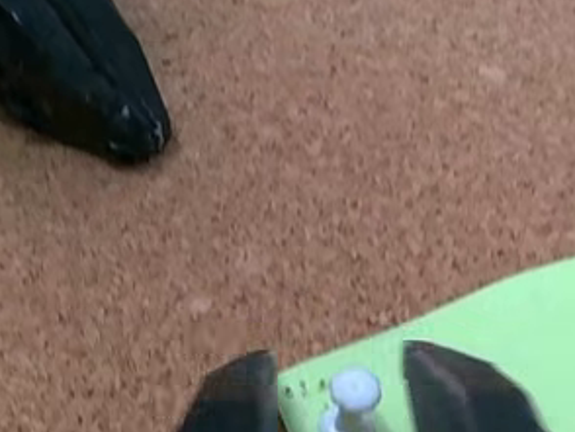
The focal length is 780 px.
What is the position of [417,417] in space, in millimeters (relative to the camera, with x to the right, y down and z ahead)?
(16, 25, 94)

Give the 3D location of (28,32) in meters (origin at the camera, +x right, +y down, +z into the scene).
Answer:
(-0.044, -0.031, 0.134)

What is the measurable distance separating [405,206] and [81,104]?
0.06m

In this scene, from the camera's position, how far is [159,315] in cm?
11.9

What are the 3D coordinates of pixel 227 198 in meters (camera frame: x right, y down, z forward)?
(-0.011, -0.003, 0.139)

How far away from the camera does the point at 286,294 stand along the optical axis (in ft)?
0.40

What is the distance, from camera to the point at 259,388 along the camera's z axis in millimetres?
88

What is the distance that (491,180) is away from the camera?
0.472 ft

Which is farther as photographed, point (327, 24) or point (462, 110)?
point (327, 24)

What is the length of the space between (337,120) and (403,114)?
1.4 centimetres

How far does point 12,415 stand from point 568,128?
11.6cm

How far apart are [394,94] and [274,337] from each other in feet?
0.22

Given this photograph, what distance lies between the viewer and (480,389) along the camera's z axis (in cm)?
8.2

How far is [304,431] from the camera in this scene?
0.343 ft

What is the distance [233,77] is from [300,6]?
0.107 ft

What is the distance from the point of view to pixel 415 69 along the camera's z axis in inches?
6.65

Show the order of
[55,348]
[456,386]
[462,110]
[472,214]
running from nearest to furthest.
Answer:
[456,386] < [55,348] < [472,214] < [462,110]

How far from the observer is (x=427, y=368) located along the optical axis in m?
0.09

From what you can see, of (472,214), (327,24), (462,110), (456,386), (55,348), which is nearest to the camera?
(456,386)

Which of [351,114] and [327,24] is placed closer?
[351,114]

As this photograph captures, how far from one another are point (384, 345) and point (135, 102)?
6.2 cm

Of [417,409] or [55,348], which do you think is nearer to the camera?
[417,409]

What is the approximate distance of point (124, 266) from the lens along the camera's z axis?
0.13m
